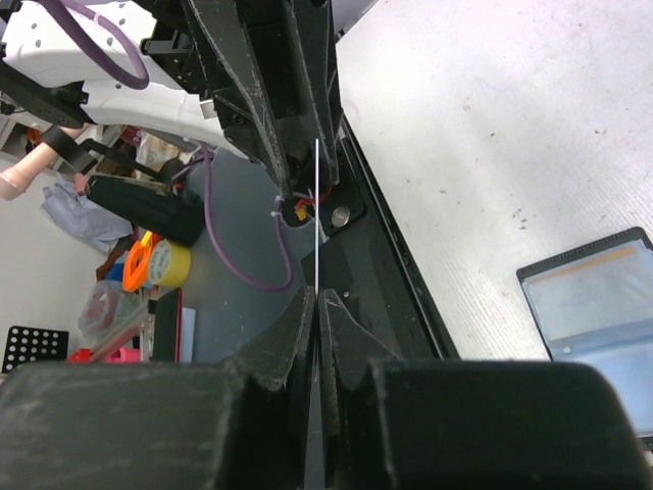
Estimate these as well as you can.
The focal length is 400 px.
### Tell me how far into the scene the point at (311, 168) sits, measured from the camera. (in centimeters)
approximately 17.6 centimeters

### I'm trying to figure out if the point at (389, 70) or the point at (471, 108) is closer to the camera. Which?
the point at (471, 108)

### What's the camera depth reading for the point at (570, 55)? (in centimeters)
approximately 40.3 centimeters

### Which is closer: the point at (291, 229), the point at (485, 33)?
the point at (485, 33)

